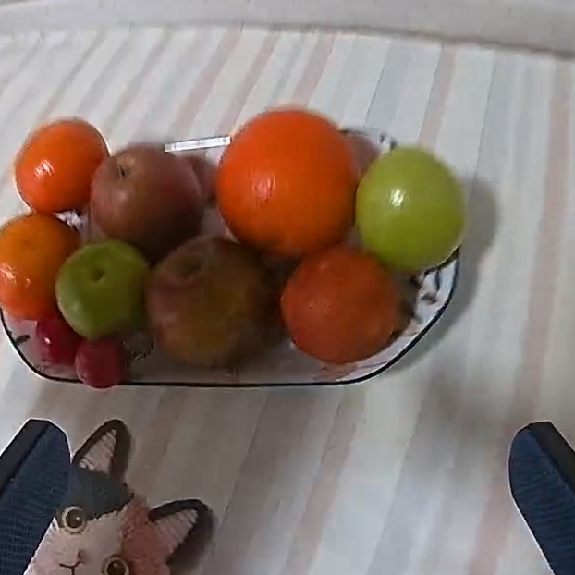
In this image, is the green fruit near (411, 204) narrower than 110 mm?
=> yes
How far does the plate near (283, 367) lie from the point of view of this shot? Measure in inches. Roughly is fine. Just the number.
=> 11
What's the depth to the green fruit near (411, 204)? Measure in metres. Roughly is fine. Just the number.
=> 0.25
